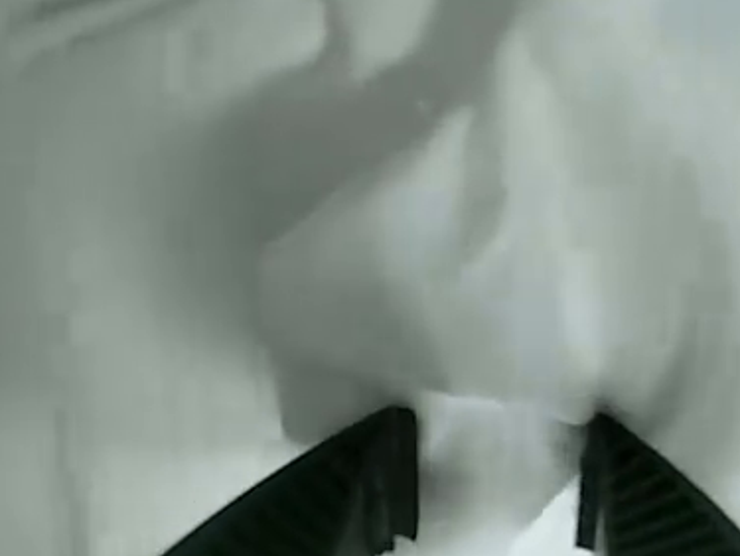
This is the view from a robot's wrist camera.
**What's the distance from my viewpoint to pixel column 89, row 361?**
Estimated at 12.5 centimeters.

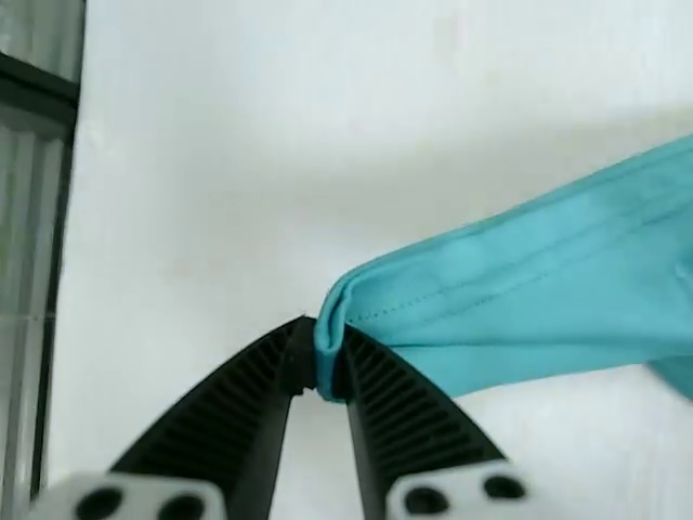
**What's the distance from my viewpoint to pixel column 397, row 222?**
Estimated at 27.6 centimeters.

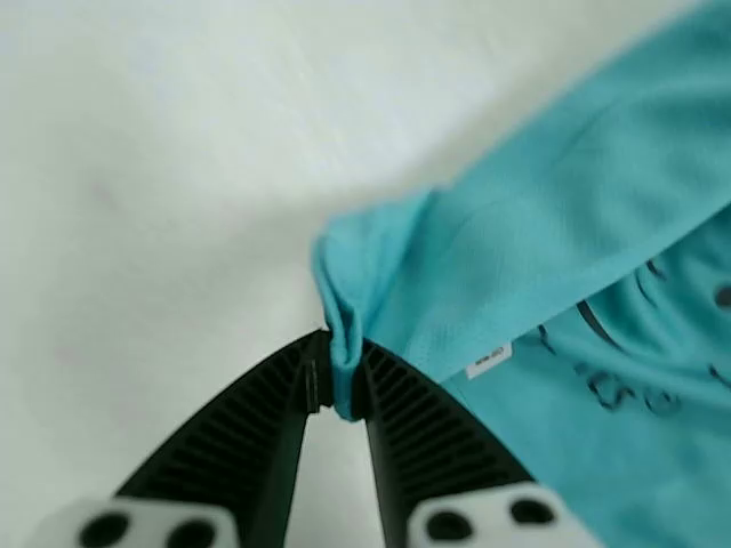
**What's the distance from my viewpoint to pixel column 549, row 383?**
Estimated at 19.4 centimeters.

